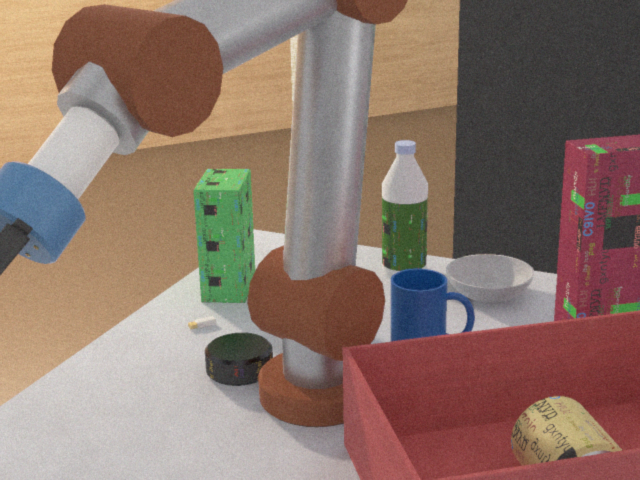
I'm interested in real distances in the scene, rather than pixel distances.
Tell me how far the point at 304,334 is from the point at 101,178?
3.022 m

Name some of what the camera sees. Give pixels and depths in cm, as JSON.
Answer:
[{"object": "bowl", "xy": [489, 277], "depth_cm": 155.2}, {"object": "bottle", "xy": [404, 213], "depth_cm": 153.1}]

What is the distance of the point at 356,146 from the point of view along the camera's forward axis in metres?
1.129

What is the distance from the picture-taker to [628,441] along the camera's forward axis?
1.142 m

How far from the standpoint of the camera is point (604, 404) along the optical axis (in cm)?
120.9

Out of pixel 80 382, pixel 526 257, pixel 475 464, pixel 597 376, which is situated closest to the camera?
pixel 475 464

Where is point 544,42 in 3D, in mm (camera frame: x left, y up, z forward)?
(-496, 436, 2301)

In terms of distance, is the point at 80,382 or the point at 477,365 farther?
the point at 80,382

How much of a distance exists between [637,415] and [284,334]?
1.359 feet

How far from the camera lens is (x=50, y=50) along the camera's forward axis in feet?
13.551

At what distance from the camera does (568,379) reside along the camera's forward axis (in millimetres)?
1185

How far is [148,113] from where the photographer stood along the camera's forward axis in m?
0.917

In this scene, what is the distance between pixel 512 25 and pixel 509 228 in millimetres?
481

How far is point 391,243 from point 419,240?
0.042 meters

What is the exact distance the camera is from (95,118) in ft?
3.003

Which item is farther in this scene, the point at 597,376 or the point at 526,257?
the point at 526,257

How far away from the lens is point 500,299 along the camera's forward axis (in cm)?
146.4

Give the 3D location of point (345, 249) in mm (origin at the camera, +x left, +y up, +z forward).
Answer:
(-28, -11, 1157)
